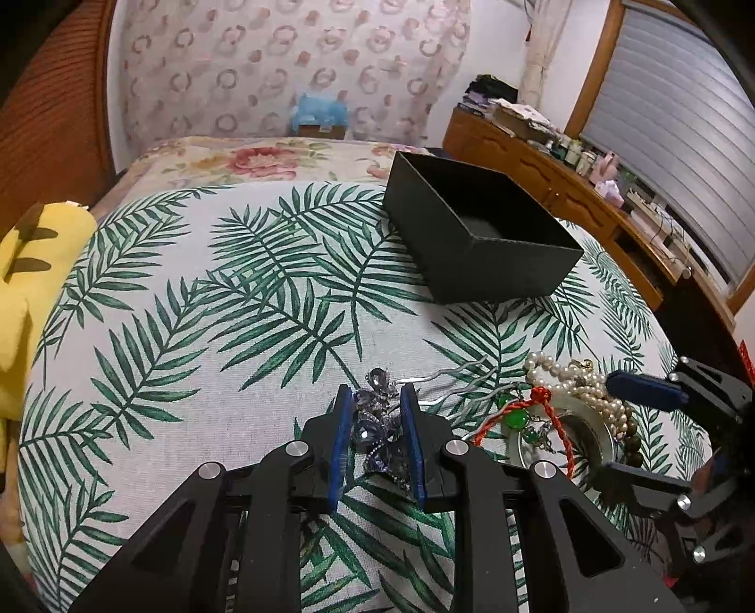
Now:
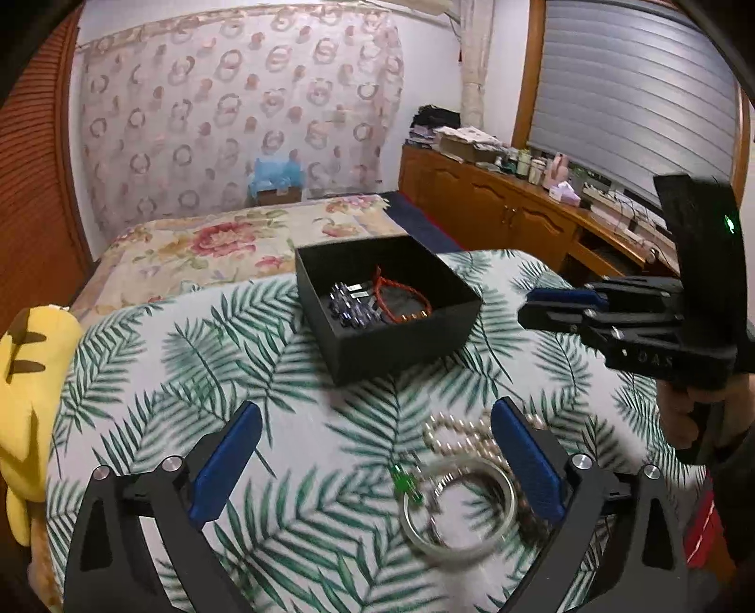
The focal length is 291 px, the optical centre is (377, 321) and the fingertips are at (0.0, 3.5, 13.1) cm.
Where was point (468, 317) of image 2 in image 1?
[569, 263]
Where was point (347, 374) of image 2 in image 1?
[457, 288]
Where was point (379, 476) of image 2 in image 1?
[486, 407]
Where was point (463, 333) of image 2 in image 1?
[558, 279]
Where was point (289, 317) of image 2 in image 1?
[375, 223]
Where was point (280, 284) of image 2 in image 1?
[362, 190]
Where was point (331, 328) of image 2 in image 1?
[464, 227]
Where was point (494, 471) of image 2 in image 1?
[596, 418]
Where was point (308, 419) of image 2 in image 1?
[405, 331]
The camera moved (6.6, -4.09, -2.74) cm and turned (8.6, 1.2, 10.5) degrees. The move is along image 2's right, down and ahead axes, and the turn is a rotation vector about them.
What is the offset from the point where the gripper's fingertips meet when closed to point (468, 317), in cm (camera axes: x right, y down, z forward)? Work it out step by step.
Same point in image 1: (569, 263)
Lens distortion: too large to triangulate
Depth ≈ 23.0 cm
Right of the camera ≈ 7.4 cm
Down from the camera ≈ -0.3 cm
From the fingertips = (right, down, depth) - fingertips = (7.4, -0.3, 23.0) - (0.0, 3.5, 13.1) = (7.4, -3.8, 9.9) cm
Is that point where the fingertips would close? no
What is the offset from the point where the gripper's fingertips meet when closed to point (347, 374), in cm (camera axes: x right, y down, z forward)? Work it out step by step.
Same point in image 1: (457, 288)
Lens distortion: small
Corrected for the turn = (457, 288) rotated by (-8.6, -1.2, -10.5) degrees = (447, 318)
Disparity in x = 447 - 347 = 100 px
Pixels from centre = 447 - 377 = 70 px
Depth = (focal length * move right - pixels from centre * move ahead) / disparity = (291 * 6.6 - 70 * (-2.74)) / 100 = (1920.6 - (-191.8)) / 100 = 2112.4 / 100 = 21.1 cm
Right of the camera = (x - centre x) * depth / focal length = (347 - 377) * 21.1 / 291 = -2.2 cm
Down from the camera = (y - centre y) * depth / focal length = (374 - 321) * 21.1 / 291 = 3.8 cm
From the fingertips = (right, down, depth) - fingertips = (-2.2, 3.8, 21.1) - (0.0, 3.5, 13.1) = (-2.2, 0.3, 8.0) cm
Is that point where the fingertips would close? no
